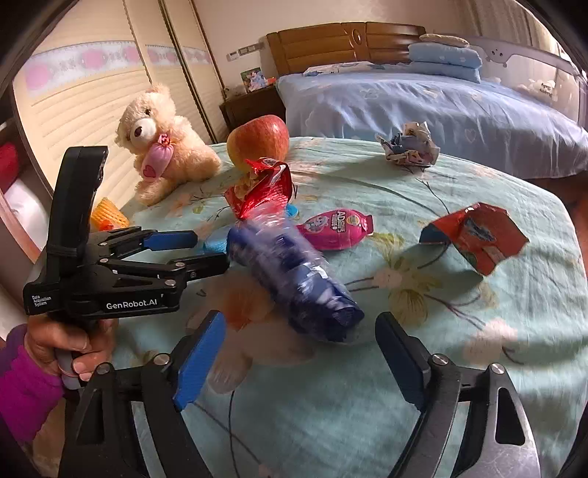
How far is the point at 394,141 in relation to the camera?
231 mm

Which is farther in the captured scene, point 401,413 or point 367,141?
point 367,141

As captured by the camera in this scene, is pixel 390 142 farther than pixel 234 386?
Yes

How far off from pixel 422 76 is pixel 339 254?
1.38 m

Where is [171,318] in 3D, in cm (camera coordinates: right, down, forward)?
(-11.1, 5.7, 17.0)

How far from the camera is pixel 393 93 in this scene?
1.164ft

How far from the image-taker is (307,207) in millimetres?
224

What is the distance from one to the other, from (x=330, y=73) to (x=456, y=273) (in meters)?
1.95

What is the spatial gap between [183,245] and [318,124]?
33.4cm

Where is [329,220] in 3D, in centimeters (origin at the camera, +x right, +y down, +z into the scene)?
(2.5, -2.6, 18.2)

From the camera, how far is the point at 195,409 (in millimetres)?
112

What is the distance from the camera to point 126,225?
0.32 meters

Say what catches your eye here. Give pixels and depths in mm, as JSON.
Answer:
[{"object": "torn red carton", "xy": [477, 239], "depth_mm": 107}, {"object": "pink wrapper", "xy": [336, 228], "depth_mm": 175}, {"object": "crumpled paper ball", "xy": [410, 146], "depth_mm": 218}]

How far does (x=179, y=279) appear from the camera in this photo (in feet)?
0.43

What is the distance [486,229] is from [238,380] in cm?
17.7

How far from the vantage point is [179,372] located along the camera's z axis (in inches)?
2.53

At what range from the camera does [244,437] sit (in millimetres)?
96

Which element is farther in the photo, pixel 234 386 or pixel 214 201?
pixel 214 201
